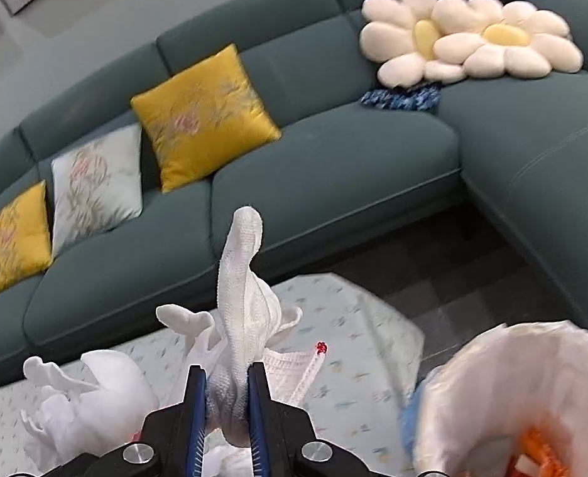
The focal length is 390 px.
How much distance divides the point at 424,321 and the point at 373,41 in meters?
0.948

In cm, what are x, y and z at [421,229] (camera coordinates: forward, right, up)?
(127.0, 43.3, 3.8)

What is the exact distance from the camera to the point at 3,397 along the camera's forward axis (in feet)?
2.046

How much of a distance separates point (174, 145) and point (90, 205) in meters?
0.348

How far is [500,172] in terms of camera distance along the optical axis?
768 mm

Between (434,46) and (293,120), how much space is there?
1.951ft

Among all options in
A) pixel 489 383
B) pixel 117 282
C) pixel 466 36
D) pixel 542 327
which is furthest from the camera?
pixel 466 36

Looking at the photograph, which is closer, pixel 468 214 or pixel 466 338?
pixel 466 338

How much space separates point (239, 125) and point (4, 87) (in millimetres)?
1167

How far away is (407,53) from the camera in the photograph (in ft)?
4.095

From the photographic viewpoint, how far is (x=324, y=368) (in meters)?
0.467

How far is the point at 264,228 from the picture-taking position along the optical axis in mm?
955

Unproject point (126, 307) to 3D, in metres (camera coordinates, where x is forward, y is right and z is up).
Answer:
(0.985, -0.456, -0.185)

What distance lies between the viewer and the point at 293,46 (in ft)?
4.355

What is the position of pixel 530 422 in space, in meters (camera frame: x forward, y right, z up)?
(0.414, 0.334, -0.229)

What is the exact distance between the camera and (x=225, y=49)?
125.5cm

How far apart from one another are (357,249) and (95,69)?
1270mm

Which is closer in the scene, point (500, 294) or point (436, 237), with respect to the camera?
point (500, 294)

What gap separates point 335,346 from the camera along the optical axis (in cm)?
48.8

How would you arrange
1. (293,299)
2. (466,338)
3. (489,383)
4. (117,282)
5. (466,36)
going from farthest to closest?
(466,36) → (117,282) → (466,338) → (293,299) → (489,383)

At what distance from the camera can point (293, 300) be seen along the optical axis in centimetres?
58.4

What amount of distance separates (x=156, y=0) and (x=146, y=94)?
1.464ft
